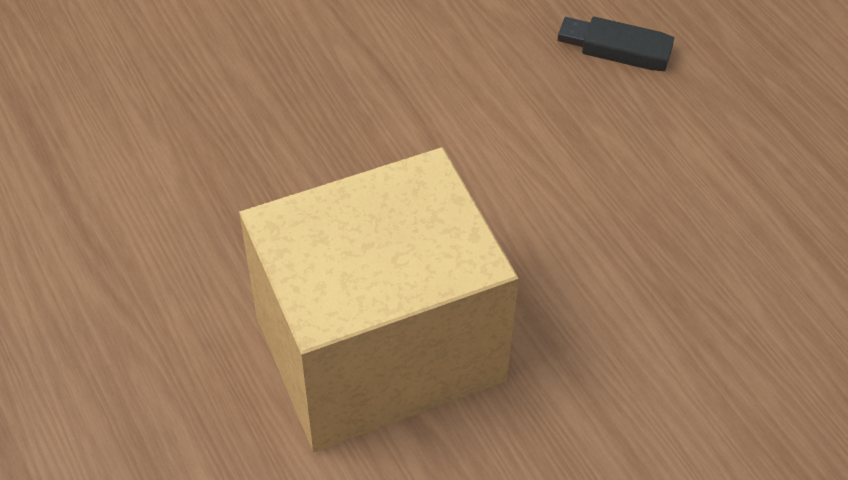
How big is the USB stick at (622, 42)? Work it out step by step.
Physical size: about 4.9 cm
Endpoints: (560, 28), (669, 54)
Size in the image = sqrt((669 - 560)^2 + (54 - 28)^2) = 112 px
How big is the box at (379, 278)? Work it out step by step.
Physical size: about 8.8 cm
Endpoints: (343, 179), (428, 409)
Size in the image = sqrt((428 - 343)^2 + (409 - 179)^2) = 245 px
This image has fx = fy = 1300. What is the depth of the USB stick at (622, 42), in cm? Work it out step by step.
Depth = focal length * physical size / size in the image = 1300 * 4.9 / 112 = 56.9 cm
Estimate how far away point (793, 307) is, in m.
0.495
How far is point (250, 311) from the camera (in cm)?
49.2
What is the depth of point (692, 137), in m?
0.547
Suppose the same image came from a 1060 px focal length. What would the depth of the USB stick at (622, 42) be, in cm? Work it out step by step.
Depth = focal length * physical size / size in the image = 1060 * 4.9 / 112 = 46.4 cm
